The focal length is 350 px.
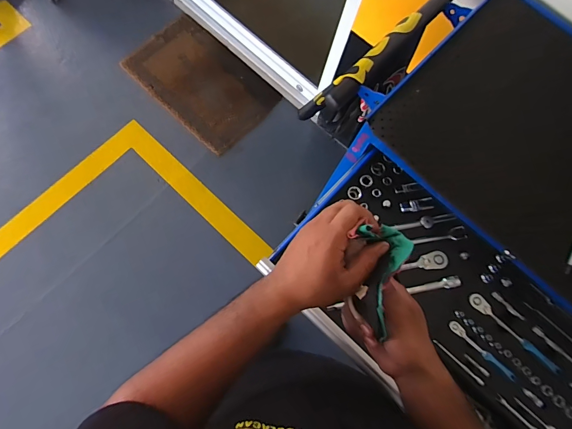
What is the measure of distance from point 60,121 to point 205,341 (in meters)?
1.779

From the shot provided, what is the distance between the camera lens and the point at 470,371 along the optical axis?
0.652 meters

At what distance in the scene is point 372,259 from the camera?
1.237 feet

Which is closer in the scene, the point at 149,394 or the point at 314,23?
the point at 149,394

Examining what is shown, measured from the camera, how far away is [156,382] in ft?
1.196

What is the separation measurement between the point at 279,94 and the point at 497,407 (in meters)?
1.473

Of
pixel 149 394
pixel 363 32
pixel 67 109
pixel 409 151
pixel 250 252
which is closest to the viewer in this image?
pixel 149 394

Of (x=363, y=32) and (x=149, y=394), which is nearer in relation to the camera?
(x=149, y=394)

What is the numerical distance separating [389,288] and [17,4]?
2339 mm

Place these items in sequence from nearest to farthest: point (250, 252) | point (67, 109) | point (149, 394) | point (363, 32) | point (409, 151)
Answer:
1. point (149, 394)
2. point (409, 151)
3. point (363, 32)
4. point (250, 252)
5. point (67, 109)

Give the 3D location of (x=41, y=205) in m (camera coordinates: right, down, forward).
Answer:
(-1.108, -0.040, 1.534)

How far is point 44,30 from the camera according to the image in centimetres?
173.3

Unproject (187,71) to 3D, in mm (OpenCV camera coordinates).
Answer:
(-495, -720, 1733)

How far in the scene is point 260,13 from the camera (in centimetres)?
173.6

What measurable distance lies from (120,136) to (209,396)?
58.75 inches

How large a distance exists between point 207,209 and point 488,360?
118.3 cm

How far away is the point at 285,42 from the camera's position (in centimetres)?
175.6

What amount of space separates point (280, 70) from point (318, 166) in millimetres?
493

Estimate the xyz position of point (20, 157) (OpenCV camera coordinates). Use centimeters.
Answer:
(-128.6, -27.8, 163.5)

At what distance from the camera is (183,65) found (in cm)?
173.3

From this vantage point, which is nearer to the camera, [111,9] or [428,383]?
[428,383]

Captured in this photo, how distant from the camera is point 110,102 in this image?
1.724m

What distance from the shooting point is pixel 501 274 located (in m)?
0.707
